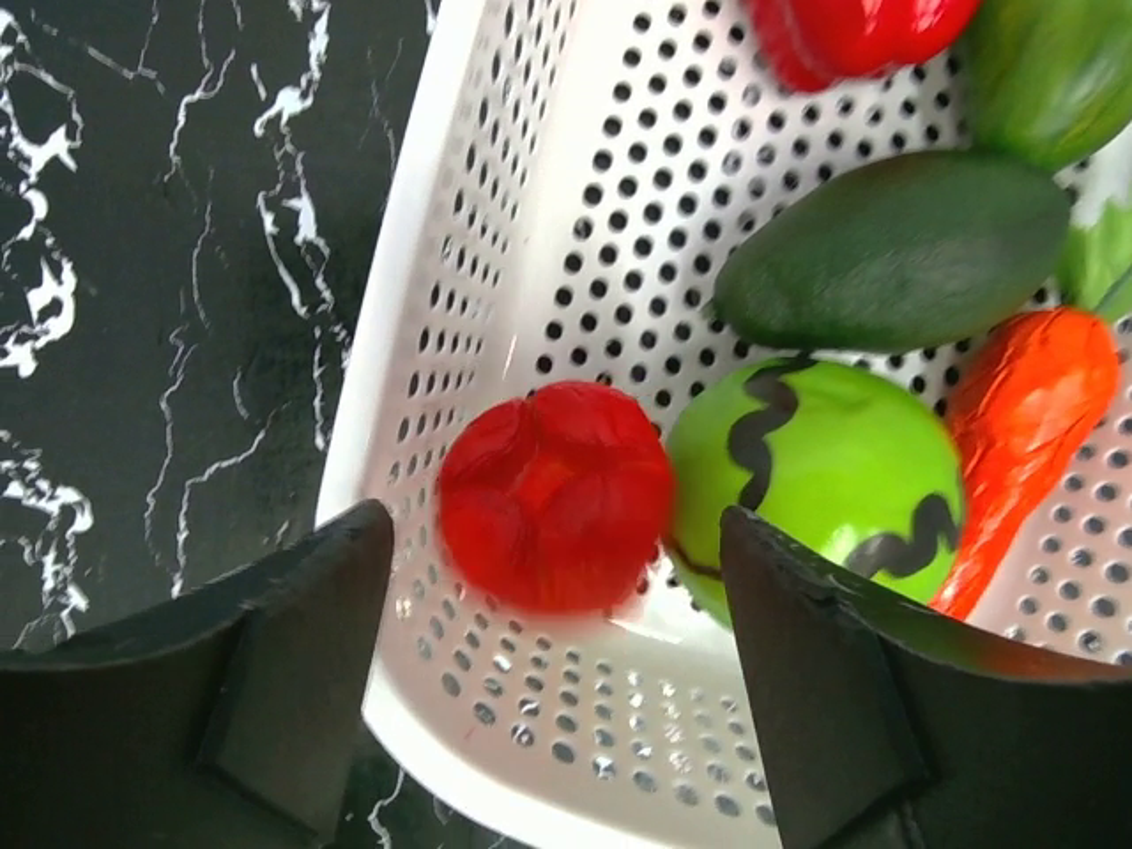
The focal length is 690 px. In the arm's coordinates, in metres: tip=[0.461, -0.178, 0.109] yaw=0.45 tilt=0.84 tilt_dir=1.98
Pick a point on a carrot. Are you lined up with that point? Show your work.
Carrot: pixel (1035, 393)
Spot straight below the gripper: (557, 508)
Error right in the picture ≈ 0.144 m
Error up in the picture ≈ 0.030 m
Picture right, in the arm's axes = (cos(yaw), sin(yaw)) = (cos(0.45), sin(0.45)) = (0.900, 0.435)
Picture up, in the arm's axes = (-sin(yaw), cos(yaw)) = (-0.435, 0.900)
Move = error right * picture right + error up * picture up = 0.144 * (0.900, 0.435) + 0.030 * (-0.435, 0.900) = (0.117, 0.090) m
Goal = tip + move = (0.461, -0.178) + (0.117, 0.090) = (0.578, -0.088) m
Length of the move = sqrt(0.117^2 + 0.090^2) = 0.148 m
Lined up (within 0.02 m)? 0.148 >= 0.02, so no
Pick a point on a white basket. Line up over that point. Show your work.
White basket: pixel (598, 145)
Spot straight below the gripper: (557, 508)
Error right in the picture ≈ 0.015 m
Error up in the picture ≈ 0.113 m
Picture right, in the arm's axes = (cos(yaw), sin(yaw)) = (cos(0.45), sin(0.45)) = (0.900, 0.435)
Picture up, in the arm's axes = (-sin(yaw), cos(yaw)) = (-0.435, 0.900)
Move = error right * picture right + error up * picture up = 0.015 * (0.900, 0.435) + 0.113 * (-0.435, 0.900) = (-0.036, 0.108) m
Goal = tip + move = (0.461, -0.178) + (-0.036, 0.108) = (0.425, -0.070) m
Length of the move = sqrt((-0.036)^2 + 0.108^2) = 0.114 m
Lined up to begin with (within 0.02 m)? 0.114 >= 0.02, so no
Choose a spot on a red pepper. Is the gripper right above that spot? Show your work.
Red pepper: pixel (819, 43)
Spot straight below the gripper: (557, 508)
Error right in the picture ≈ 0.075 m
Error up in the picture ≈ 0.129 m
Picture right, in the arm's axes = (cos(yaw), sin(yaw)) = (cos(0.45), sin(0.45)) = (0.900, 0.435)
Picture up, in the arm's axes = (-sin(yaw), cos(yaw)) = (-0.435, 0.900)
Move = error right * picture right + error up * picture up = 0.075 * (0.900, 0.435) + 0.129 * (-0.435, 0.900) = (0.011, 0.149) m
Goal = tip + move = (0.461, -0.178) + (0.011, 0.149) = (0.472, -0.029) m
Length of the move = sqrt(0.011^2 + 0.149^2) = 0.149 m
Lined up (within 0.02 m)? 0.149 >= 0.02, so no
